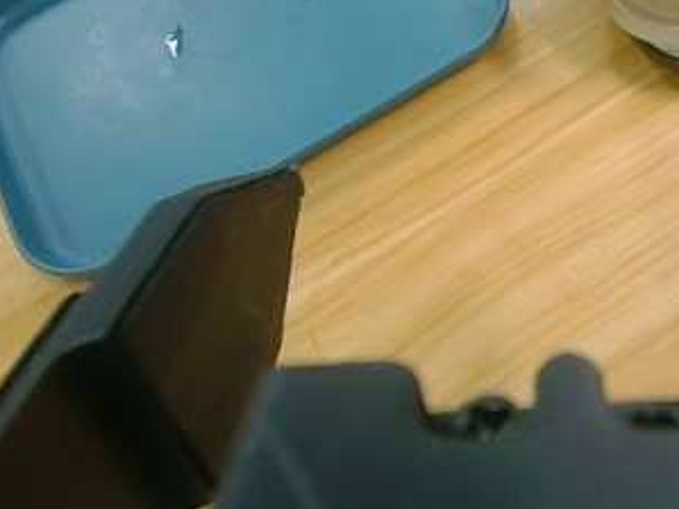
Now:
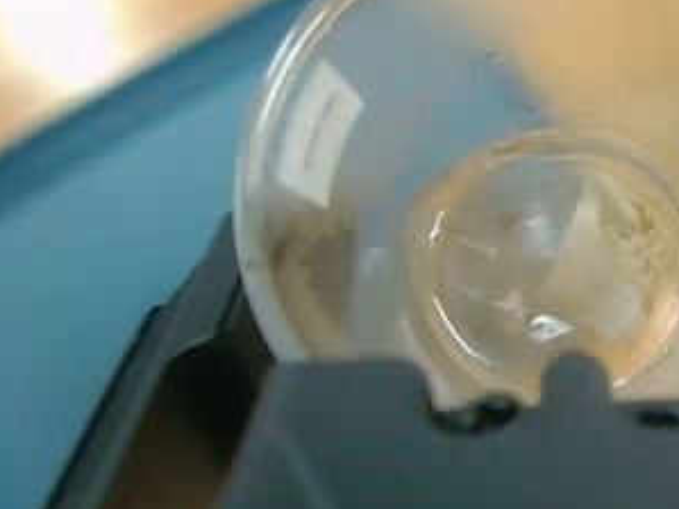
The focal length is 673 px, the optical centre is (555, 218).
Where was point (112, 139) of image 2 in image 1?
out of view
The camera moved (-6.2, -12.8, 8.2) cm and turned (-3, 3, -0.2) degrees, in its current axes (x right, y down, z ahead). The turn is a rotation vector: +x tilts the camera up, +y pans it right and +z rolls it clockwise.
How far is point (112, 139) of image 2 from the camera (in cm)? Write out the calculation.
Same point in image 1: out of view, so can't triangulate
Depth ≈ 23.9 cm
